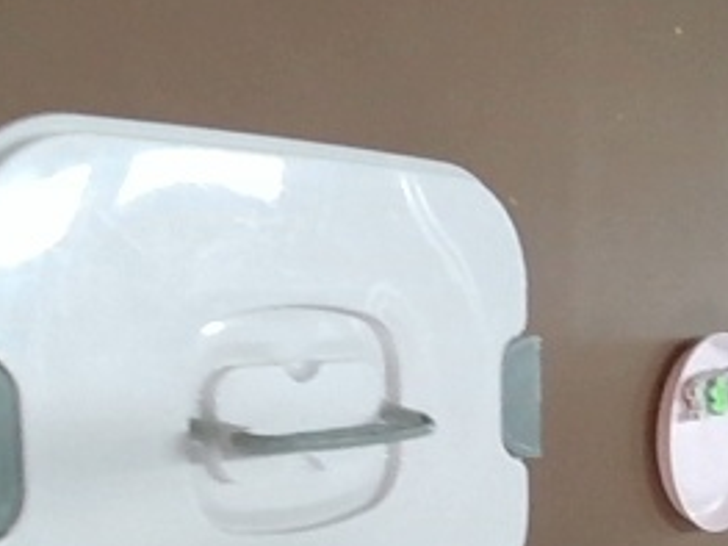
(1) Could you estimate how far pixel (563, 76) is from the camera? I need it in centimetres. No need to be exact. Don't use digits.
Solution: eighty-seven centimetres
(2) How far from the camera would you say pixel (372, 270) is? I need it in centimetres. No need to be exact. Don't use digits.
Solution: forty-nine centimetres
(3) What's farther from the viewpoint: pixel (305, 95) or pixel (444, 336)?
Solution: pixel (305, 95)
(4) Which sits closer to the camera, pixel (377, 419) or pixel (128, 292), in this frame?
Solution: pixel (128, 292)
(5) What's the distance between pixel (563, 76) and pixel (305, 95)? I need it in centimetres. No need to be exact. Don't use digits.
Solution: twenty-seven centimetres
(6) Work out how far pixel (386, 45) is from the camera's viewpoint. I need it in centimetres. No need to be exact. Don't use digits.
Solution: seventy-three centimetres
